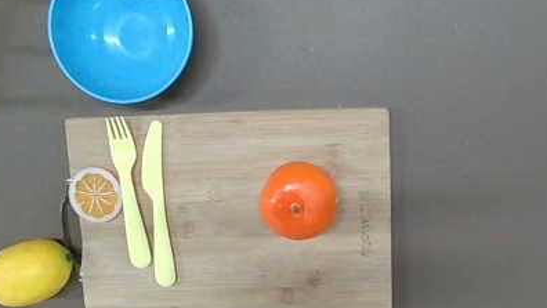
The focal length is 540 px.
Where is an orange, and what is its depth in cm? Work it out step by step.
Pixel: (300, 195)
Edges: (287, 236), (311, 165)
Apparent span = √((311 - 287)² + (236 - 165)²) = 75 px
Real span ≈ 6.9 cm
Distance from the camera = focal length · real span / apparent span = 540 · 6.9 / 75 = 49.7 cm
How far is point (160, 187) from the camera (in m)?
0.544
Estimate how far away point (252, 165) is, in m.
0.541
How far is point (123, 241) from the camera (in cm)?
55.6
